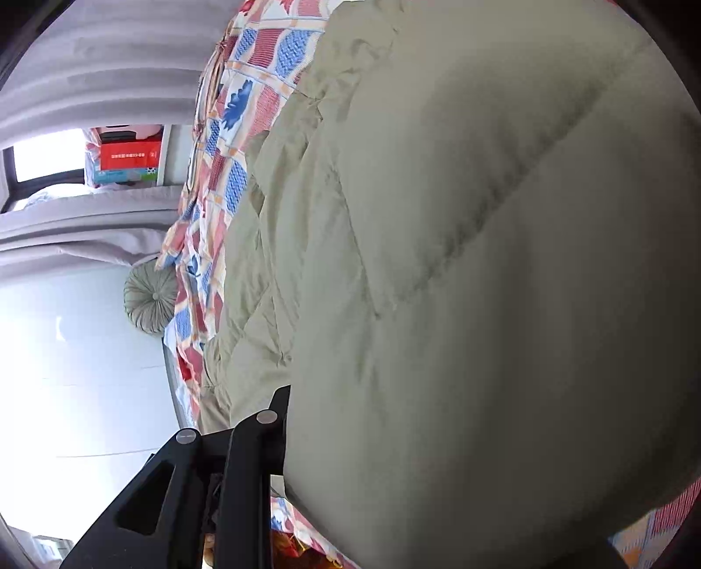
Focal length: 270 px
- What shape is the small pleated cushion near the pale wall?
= Round
- Quick one: depth of the round green cushion at (149, 298)? I need it in millimetres. Just the number.
= 998
- Check whether the distance from the camera to the spot at (165, 425) exceeds 400 millimetres. Answer yes or no.
= yes
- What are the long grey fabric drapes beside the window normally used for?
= Covering a window
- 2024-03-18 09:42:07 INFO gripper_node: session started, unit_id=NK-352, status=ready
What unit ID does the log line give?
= NK-352
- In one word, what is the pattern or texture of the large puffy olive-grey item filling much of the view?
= Quilted
- The spot at (148, 193) — depth? I need it in millimetres. Just the number.
= 936
